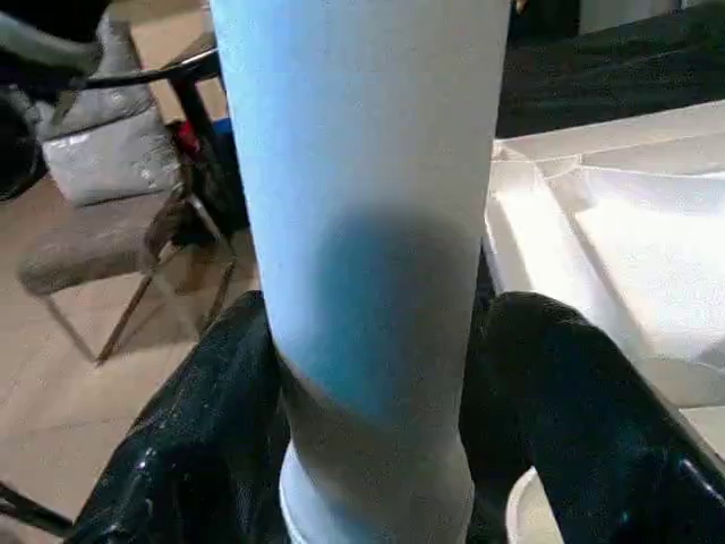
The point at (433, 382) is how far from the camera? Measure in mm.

From the viewpoint of this photo, the point at (433, 382) is 83 millimetres away.

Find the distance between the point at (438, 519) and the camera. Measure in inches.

From the lens, the point at (438, 519) is about 3.9 inches away.

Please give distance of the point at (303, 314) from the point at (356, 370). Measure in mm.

The 3D distance between the point at (303, 314) and the point at (356, 370) comes to 13 millimetres.

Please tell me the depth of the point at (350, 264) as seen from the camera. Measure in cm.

From the viewpoint of this photo, the point at (350, 264) is 6.9 centimetres away.

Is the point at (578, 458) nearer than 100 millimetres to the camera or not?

yes

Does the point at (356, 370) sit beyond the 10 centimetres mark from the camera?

no

